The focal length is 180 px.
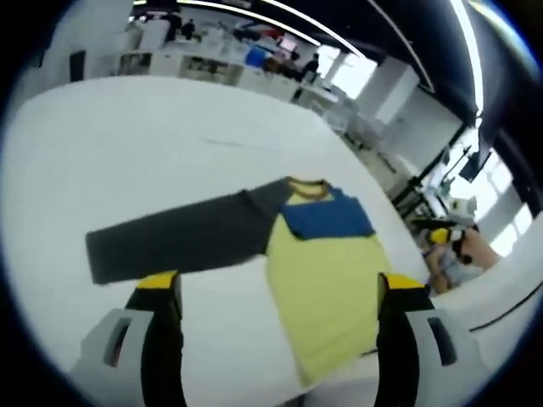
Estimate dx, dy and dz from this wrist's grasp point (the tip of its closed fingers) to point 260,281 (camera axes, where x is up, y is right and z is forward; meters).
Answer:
(-0.077, -0.025, 0.135)

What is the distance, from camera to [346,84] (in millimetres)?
4519

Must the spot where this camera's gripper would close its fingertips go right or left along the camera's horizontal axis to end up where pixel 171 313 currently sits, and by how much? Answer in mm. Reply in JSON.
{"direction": "left", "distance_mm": 47}

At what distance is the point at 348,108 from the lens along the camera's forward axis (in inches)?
81.80

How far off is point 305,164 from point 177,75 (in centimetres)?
204.7

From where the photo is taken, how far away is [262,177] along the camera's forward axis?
0.429 m

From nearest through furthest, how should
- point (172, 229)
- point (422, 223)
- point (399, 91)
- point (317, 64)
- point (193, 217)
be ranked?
1. point (172, 229)
2. point (193, 217)
3. point (422, 223)
4. point (399, 91)
5. point (317, 64)

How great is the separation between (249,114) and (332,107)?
69.16 inches

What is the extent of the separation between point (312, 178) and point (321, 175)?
0.053 metres

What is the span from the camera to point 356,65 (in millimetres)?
4107

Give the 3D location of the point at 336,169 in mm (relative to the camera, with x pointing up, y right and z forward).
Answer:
(113, 217, 648)

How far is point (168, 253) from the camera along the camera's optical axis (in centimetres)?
22.0

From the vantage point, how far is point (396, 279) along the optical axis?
8.4 centimetres

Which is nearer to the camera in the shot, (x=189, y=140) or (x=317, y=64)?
(x=189, y=140)

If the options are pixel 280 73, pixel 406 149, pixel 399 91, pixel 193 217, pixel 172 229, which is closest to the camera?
pixel 172 229

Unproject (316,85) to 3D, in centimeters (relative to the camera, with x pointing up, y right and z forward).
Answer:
(226.6, 74.5, 301.6)

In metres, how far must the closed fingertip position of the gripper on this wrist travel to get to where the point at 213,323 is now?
0.155

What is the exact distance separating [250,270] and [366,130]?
360.4cm

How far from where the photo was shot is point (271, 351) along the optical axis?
18.6cm

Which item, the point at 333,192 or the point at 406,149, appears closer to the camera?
the point at 333,192

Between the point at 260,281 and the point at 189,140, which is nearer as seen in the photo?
the point at 260,281

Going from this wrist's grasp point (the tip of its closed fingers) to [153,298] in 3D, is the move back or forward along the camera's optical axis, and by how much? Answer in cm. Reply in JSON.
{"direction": "back", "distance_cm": 6.5}

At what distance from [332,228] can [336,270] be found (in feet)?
0.350

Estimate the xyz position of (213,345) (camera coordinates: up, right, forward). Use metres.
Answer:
(-0.189, -0.084, 0.164)

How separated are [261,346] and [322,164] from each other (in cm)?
57.5

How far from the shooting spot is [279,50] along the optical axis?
12.268 feet

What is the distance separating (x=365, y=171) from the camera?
0.789 meters
